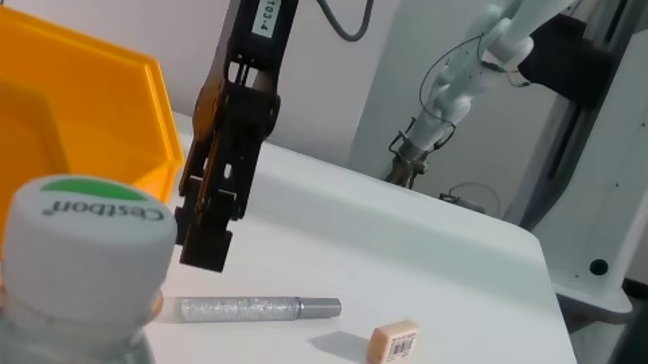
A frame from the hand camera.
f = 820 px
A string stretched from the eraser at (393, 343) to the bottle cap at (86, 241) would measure 36 cm.
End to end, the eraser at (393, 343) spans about 3 cm.
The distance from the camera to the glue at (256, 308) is 49 cm.
